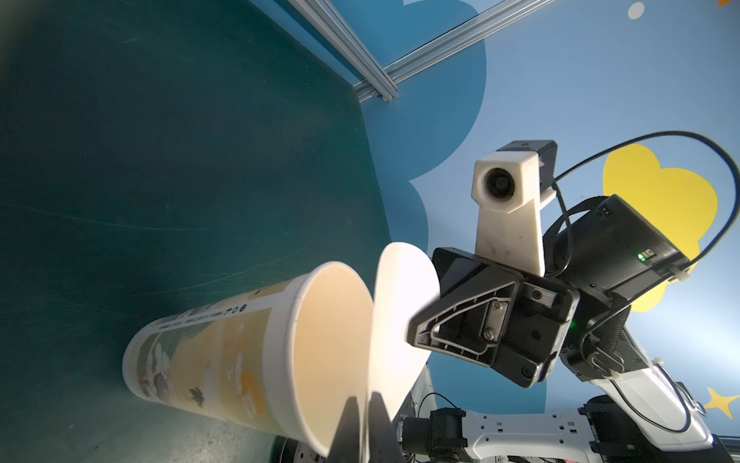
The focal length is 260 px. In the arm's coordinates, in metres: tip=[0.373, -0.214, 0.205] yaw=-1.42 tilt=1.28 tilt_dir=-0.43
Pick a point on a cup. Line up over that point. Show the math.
Cup: at (224, 344)
Where the gripper would land: (186, 388)
Error right in the picture ≈ -0.012 m (as if seen from straight overhead; perspective puts the point's pixel right of the landing spot)
Error up in the picture ≈ 0.018 m
Picture right, in the arm's axes = (cos(yaw), sin(yaw)) = (cos(-1.42), sin(-1.42)) = (0.150, -0.989)
Picture up, in the arm's axes = (-sin(yaw), cos(yaw)) = (0.989, 0.150)
Move = error right × picture right + error up × picture up = -0.012 × (0.150, -0.989) + 0.018 × (0.989, 0.150) = (0.016, 0.015) m
Target = tip + move = (0.373, -0.214) + (0.016, 0.015) = (0.389, -0.199) m
Distance to move = √(0.016² + 0.015²) = 0.022 m
Lined up to begin with (within 0.02 m)? 0.022 ≥ 0.02, so no
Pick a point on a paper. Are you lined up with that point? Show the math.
Paper: at (400, 321)
Where the gripper would land: (186, 388)
Error right in the picture ≈ 0.043 m
Error up in the picture ≈ 0.031 m
Picture right, in the arm's axes = (cos(yaw), sin(yaw)) = (cos(-1.42), sin(-1.42)) = (0.150, -0.989)
Picture up, in the arm's axes = (-sin(yaw), cos(yaw)) = (0.989, 0.150)
Move = error right × picture right + error up × picture up = 0.043 × (0.150, -0.989) + 0.031 × (0.989, 0.150) = (0.037, -0.038) m
Target = tip + move = (0.373, -0.214) + (0.037, -0.038) = (0.410, -0.252) m
Distance to move = √(0.037² + (-0.038)²) = 0.053 m
Lined up (within 0.02 m)? 0.053 ≥ 0.02, so no
